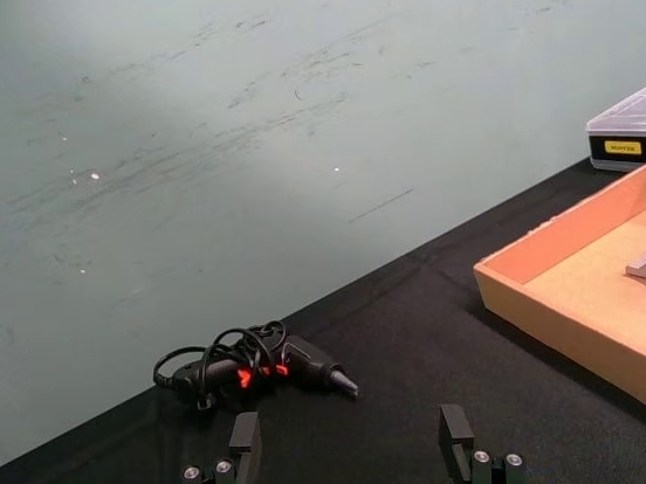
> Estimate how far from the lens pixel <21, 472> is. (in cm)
39.4
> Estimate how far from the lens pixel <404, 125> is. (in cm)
73.6
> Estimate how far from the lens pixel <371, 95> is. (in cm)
70.6
